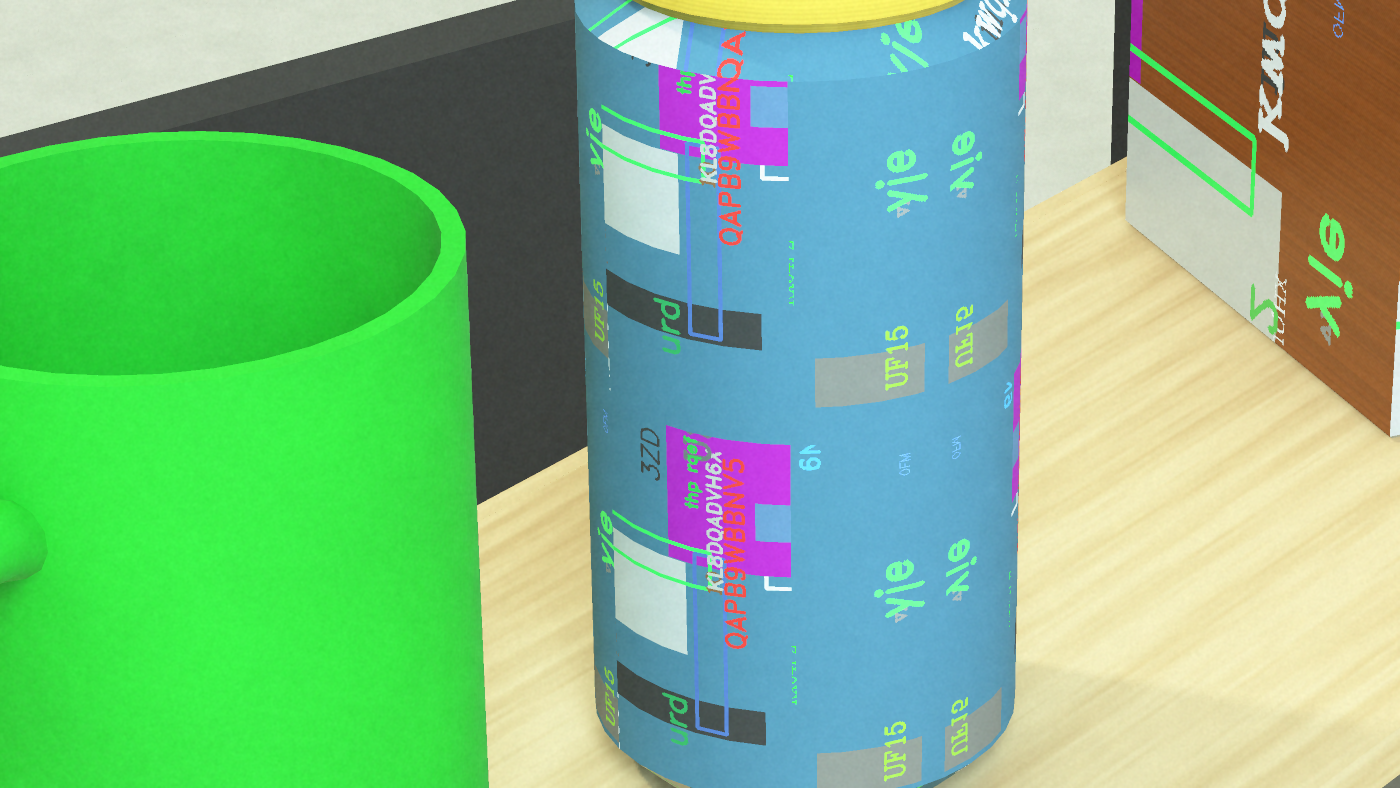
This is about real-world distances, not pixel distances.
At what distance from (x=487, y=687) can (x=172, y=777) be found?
5.40 inches

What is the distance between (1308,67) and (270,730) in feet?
0.899

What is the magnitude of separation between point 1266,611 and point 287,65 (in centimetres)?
45.7

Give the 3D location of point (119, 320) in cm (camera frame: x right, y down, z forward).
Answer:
(-7.7, -1.0, 58.7)

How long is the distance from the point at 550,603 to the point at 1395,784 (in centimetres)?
28.2

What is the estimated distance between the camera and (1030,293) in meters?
0.792

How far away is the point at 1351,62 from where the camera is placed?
0.726 metres

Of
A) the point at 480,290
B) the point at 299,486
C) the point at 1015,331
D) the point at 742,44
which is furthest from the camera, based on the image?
the point at 480,290

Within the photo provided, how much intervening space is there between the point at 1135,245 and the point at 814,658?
21.6 cm

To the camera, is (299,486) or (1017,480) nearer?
(299,486)

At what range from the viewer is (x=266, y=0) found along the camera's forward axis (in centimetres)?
456.1

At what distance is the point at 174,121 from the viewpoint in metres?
1.054

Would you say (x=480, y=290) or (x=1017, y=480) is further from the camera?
(x=480, y=290)

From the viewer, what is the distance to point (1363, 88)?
0.724 meters

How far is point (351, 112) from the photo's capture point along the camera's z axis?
3.544 feet

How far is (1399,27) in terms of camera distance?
27.92 inches

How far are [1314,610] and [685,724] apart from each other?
0.115 meters

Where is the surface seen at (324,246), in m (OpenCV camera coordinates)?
(-0.049, -0.019, 0.578)

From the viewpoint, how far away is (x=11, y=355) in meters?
0.580

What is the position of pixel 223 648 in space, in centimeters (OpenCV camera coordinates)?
(-5.7, 3.0, 52.8)

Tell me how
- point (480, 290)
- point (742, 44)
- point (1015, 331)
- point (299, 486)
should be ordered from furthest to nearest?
point (480, 290) → point (1015, 331) → point (742, 44) → point (299, 486)

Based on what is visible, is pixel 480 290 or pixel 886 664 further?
pixel 480 290

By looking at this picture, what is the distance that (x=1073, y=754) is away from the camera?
2.124 ft
